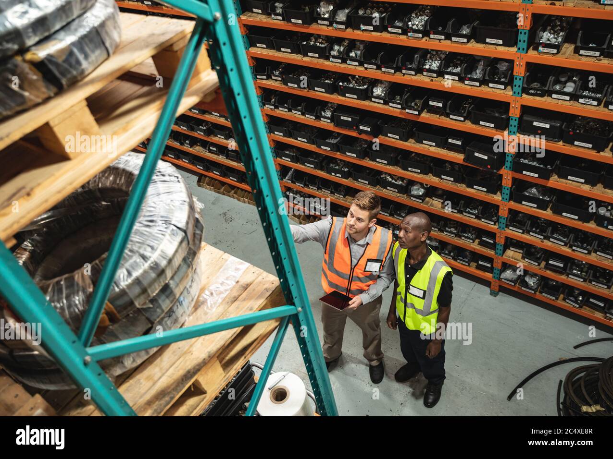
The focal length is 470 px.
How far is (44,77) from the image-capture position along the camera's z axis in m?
1.28

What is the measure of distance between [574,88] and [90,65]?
3.80m

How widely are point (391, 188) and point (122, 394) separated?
4.19 meters

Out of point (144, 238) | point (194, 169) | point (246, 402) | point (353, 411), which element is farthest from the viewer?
point (194, 169)

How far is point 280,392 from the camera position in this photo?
3.66m

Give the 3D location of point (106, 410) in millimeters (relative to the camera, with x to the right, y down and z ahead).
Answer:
(-693, 627, 1605)

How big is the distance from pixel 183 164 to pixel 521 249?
18.1 feet

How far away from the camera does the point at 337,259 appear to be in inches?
166

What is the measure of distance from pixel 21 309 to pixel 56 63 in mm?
683

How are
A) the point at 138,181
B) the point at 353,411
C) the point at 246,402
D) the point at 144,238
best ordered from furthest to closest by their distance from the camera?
the point at 353,411
the point at 246,402
the point at 144,238
the point at 138,181

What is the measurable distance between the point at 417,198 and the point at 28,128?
466 cm

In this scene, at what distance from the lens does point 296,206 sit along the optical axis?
6781mm

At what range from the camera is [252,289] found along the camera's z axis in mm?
2446

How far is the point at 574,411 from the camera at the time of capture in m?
4.10

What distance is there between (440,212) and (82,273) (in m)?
4.32

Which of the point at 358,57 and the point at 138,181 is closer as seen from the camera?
the point at 138,181

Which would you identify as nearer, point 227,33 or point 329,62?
point 227,33

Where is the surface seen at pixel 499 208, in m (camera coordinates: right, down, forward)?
(2.01, -0.22, 4.86)

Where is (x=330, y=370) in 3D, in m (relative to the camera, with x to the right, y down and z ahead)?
(0.26, 1.52, 5.00)

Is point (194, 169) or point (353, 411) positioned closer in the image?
point (353, 411)

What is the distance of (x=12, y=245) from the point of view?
52.0 inches

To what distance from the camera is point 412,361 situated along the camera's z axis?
475cm

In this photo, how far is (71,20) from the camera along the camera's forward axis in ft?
4.43
